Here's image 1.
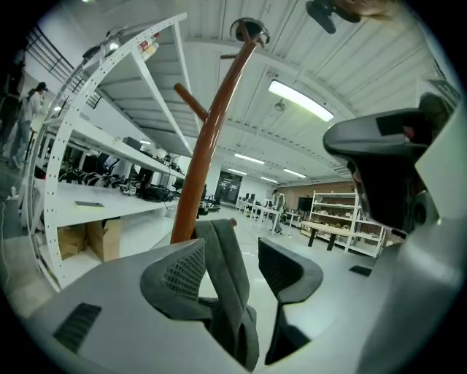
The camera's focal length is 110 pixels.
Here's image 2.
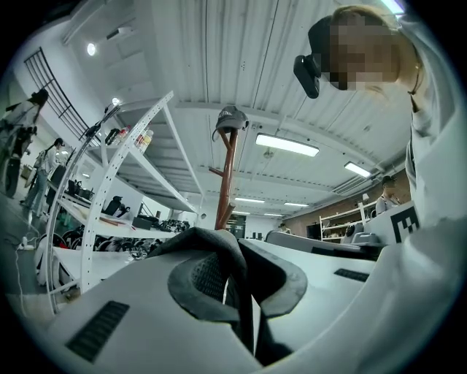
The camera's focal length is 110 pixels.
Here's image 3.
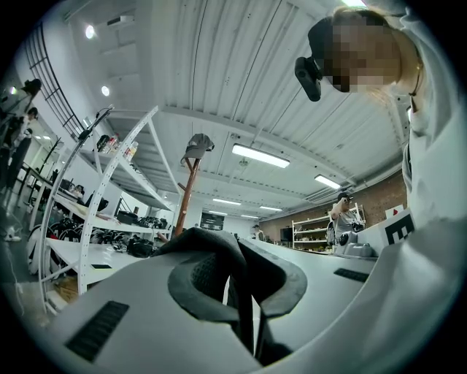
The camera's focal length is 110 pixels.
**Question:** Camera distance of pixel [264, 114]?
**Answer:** Looking through the camera, pixel [264, 114] is about 1.58 metres away.

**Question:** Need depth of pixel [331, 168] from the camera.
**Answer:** The distance from the camera to pixel [331, 168] is 2.21 metres.

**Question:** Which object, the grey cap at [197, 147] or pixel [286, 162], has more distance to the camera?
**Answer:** Seen from the camera, of the grey cap at [197, 147] and pixel [286, 162] the further one is pixel [286, 162].

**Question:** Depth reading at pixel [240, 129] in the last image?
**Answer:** Seen from the camera, pixel [240, 129] in the last image lies at a depth of 1.68 metres.

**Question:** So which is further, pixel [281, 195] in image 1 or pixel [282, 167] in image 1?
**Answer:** Between pixel [281, 195] in image 1 and pixel [282, 167] in image 1, the greater distance from the camera belongs to pixel [282, 167] in image 1.

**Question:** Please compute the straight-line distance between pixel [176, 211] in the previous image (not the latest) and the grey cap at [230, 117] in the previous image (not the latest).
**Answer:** The vector from pixel [176, 211] in the previous image (not the latest) to the grey cap at [230, 117] in the previous image (not the latest) has a length of 2.28 metres.

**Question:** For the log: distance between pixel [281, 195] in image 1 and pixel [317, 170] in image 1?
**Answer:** The direct distance between pixel [281, 195] in image 1 and pixel [317, 170] in image 1 works out to 2.34 metres.

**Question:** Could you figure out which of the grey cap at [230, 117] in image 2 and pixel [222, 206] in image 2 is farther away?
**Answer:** Of the grey cap at [230, 117] in image 2 and pixel [222, 206] in image 2, the camera is farther from the grey cap at [230, 117] in image 2.

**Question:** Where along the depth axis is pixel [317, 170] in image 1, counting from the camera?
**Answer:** The camera is separated from pixel [317, 170] in image 1 by 4.12 metres.

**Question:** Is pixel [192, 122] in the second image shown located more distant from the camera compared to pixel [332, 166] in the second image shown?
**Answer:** No.

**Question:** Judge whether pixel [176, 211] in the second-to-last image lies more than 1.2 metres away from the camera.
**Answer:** Yes.

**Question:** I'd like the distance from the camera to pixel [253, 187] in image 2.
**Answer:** Pixel [253, 187] in image 2 has a depth from the camera of 4.11 metres.

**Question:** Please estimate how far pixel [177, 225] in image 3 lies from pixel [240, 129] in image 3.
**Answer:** Taking depth into account, pixel [177, 225] in image 3 and pixel [240, 129] in image 3 are 1.70 metres apart.

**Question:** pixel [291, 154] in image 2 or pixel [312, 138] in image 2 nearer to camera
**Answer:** The nearer to the camera, of pixel [291, 154] in image 2 and pixel [312, 138] in image 2, is pixel [312, 138] in image 2.

